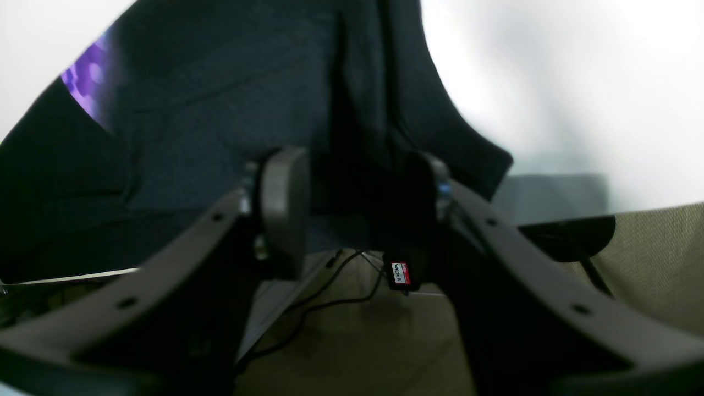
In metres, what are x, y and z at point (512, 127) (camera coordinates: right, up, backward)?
(0.081, 0.036, -0.153)

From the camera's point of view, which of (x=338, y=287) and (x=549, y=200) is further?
(x=338, y=287)

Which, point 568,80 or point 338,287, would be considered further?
point 338,287

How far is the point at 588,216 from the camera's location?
0.506 feet

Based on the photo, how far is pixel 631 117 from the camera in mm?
135

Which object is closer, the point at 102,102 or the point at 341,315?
the point at 102,102

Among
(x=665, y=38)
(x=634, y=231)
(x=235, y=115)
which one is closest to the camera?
(x=665, y=38)

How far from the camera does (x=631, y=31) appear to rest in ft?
0.414

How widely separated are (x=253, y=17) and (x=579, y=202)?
20.4 cm

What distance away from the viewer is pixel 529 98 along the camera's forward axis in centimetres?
14.7

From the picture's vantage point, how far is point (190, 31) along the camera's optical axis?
185mm

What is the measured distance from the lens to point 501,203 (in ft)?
0.543

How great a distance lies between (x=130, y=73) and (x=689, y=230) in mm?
1103

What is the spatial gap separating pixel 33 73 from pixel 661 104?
0.462 meters

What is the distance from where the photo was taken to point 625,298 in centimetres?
80.1

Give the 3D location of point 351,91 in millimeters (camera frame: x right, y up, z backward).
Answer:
(-1, 59, -166)

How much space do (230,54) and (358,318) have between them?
42.21 inches

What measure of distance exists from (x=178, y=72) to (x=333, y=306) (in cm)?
105.9

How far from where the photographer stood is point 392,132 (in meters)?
0.165

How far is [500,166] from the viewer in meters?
0.158

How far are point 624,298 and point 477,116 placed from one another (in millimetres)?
981

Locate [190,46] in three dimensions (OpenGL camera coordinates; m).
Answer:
(-0.102, 0.095, -0.188)

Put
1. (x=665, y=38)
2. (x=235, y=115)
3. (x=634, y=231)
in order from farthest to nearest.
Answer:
(x=634, y=231), (x=235, y=115), (x=665, y=38)
